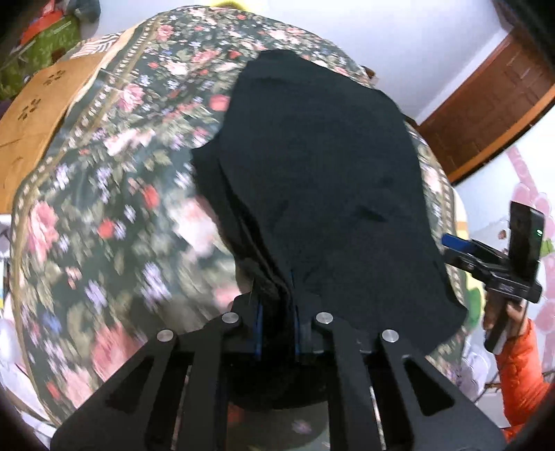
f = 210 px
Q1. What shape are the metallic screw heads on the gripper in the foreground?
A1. The screw heads are round.

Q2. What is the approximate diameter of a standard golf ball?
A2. A standard golf ball is approximately 43 millimetres in diameter.

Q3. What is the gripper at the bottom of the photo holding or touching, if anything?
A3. A piece of black fabric.

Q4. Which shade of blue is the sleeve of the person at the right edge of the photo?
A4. The sleeve is orange, not blue.

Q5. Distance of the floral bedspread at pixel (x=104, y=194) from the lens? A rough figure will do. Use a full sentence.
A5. In this image, the depth of the floral bedspread at pixel (x=104, y=194) is roughly 158 mm.

